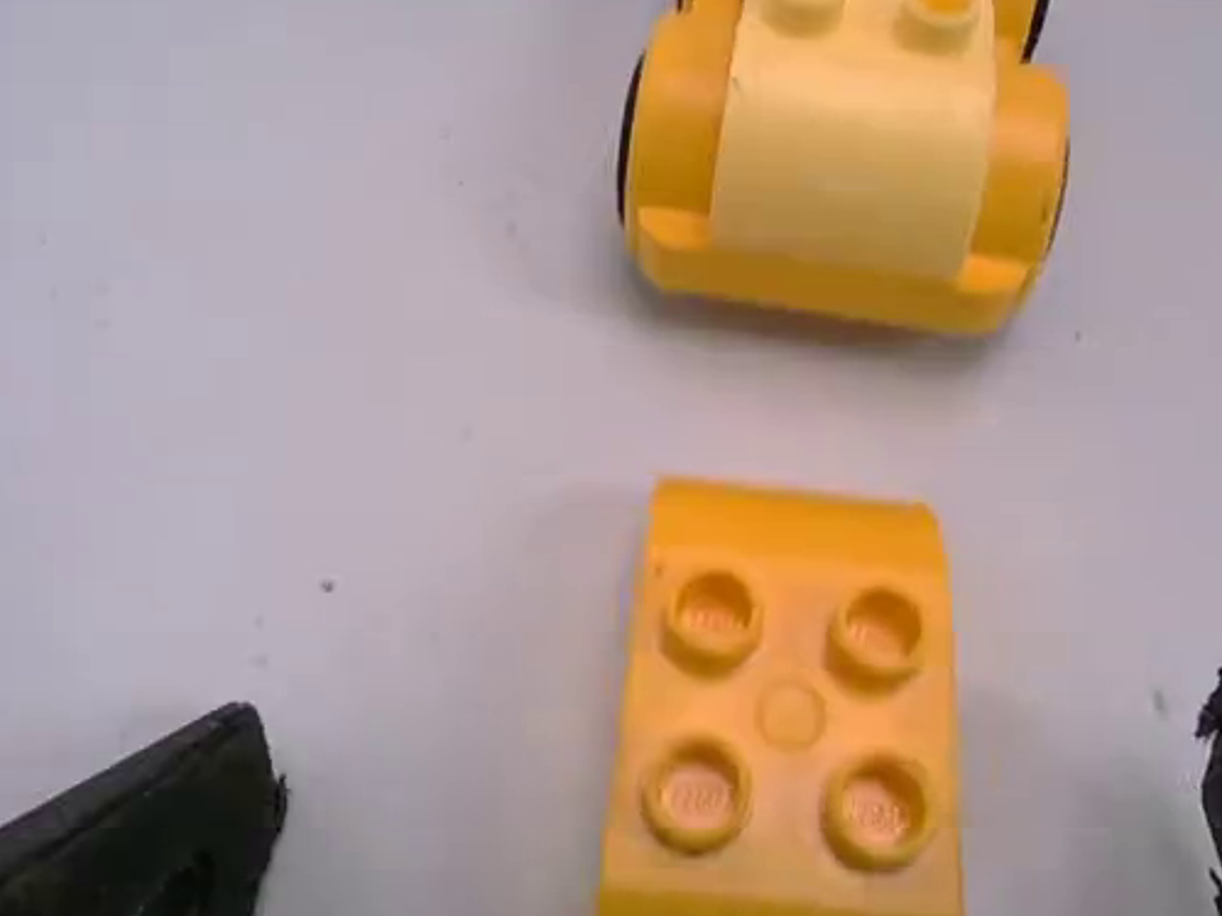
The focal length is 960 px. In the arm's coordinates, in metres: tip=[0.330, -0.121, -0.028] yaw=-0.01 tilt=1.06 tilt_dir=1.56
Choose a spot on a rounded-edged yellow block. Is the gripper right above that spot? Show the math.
Rounded-edged yellow block: pixel (789, 853)
Where the gripper would land: (743, 752)
Error right in the picture ≈ 0.003 m
Error up in the picture ≈ -0.011 m
Picture right, in the arm's axes = (cos(yaw), sin(yaw)) = (cos(-0.01), sin(-0.01)) = (1.000, -0.010)
Picture up, in the arm's axes = (-sin(yaw), cos(yaw)) = (0.010, 1.000)
Move = error right × picture right + error up × picture up = 0.003 × (1.000, -0.010) + (-0.011) × (0.010, 1.000) = (0.003, -0.011) m
Target = tip + move = (0.330, -0.121) + (0.003, -0.011) = (0.333, -0.132) m
Length of the move = √(0.003² + (-0.011)²) = 0.011 m
Lined up (within 0.02 m)? 0.011 < 0.02, so yes
